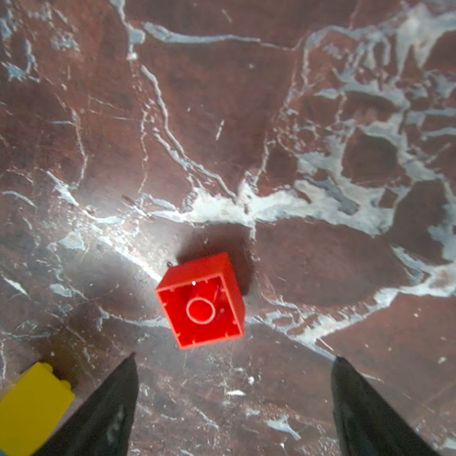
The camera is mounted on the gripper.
I need to line up with the red block. How far sideways? (Unit: inches) Leave out the unit. Positive means right.
-0.6

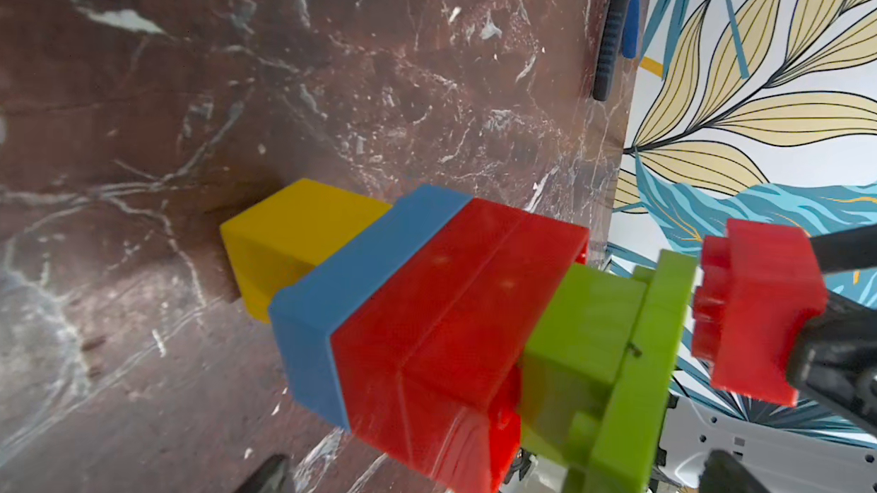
I need to line up with the yellow brick at 303,223. How far sideways? (Unit: inches) Leave out the unit. Use signs: + is right.
-2.2

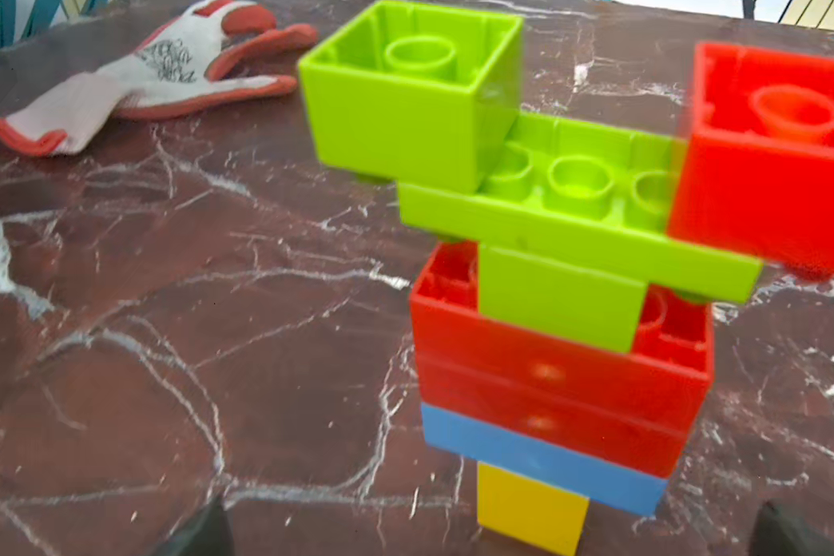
I need to line up with the lime green lego brick at 408,127. How far sideways? (Unit: inches) Leave out the unit. Positive means right.
-0.6

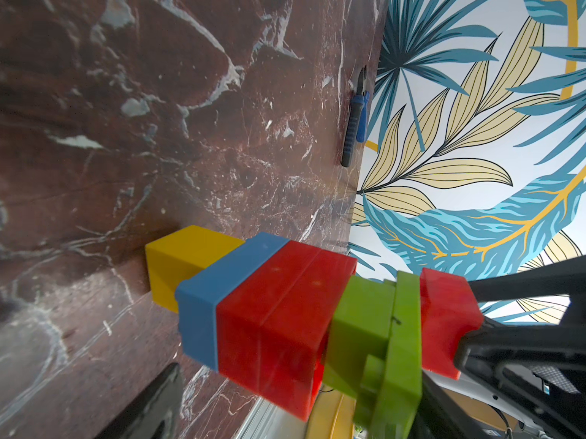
I need to line up with the lime green lego brick at 361,318. How far sideways? (Unit: inches) Leave out the unit. Count right as positive.
1.0

